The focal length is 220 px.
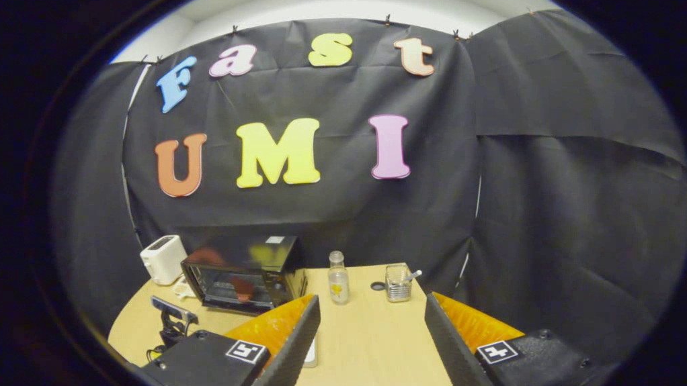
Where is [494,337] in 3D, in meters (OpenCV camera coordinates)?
(0.071, 0.077, 0.061)

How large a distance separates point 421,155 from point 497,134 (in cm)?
38.0

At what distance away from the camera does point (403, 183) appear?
0.91 metres

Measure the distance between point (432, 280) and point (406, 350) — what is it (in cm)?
71.2

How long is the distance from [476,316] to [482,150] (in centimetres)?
101.9

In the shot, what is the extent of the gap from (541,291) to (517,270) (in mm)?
158

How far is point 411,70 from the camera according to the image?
0.83 m

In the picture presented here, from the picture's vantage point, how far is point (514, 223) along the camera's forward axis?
0.66 metres

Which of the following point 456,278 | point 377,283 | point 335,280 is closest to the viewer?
point 335,280

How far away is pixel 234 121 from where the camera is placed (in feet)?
2.74

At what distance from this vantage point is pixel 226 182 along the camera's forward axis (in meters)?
0.86

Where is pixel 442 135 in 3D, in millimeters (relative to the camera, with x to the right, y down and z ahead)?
(444, -311, 885)

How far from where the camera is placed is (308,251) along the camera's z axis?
3.048ft

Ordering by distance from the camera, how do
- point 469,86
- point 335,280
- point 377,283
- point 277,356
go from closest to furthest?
1. point 277,356
2. point 335,280
3. point 377,283
4. point 469,86

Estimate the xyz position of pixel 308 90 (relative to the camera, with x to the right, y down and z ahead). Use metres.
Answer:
(-0.165, -0.523, 0.855)

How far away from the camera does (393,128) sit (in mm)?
865

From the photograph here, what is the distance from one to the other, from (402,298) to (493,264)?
539 mm

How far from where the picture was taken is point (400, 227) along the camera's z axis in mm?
934

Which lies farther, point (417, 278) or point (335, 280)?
point (417, 278)

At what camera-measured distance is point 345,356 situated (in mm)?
363

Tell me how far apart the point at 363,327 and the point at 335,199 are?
58.0 centimetres

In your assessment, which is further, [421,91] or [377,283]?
[421,91]

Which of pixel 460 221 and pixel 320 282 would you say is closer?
pixel 320 282
